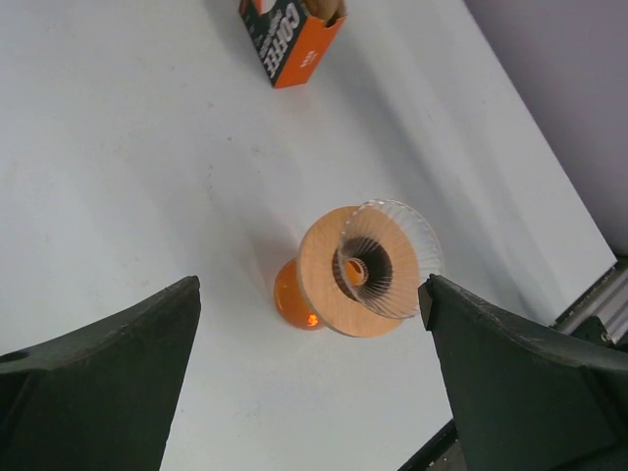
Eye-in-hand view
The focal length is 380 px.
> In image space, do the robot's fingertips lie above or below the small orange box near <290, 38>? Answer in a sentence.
The robot's fingertips appear below the small orange box near <290, 38> in the shot.
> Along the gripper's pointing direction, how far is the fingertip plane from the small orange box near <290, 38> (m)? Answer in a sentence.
The remaining forward travel before the fingers are even with the small orange box near <290, 38> is 0.397 m.
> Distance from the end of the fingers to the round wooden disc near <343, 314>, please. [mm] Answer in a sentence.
The round wooden disc near <343, 314> is located 185 mm from the end effector's fingertips.
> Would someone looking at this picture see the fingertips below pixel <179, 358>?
No.
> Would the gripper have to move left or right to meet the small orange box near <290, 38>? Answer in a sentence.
To bring the tool in line with the small orange box near <290, 38>, nudge it left.
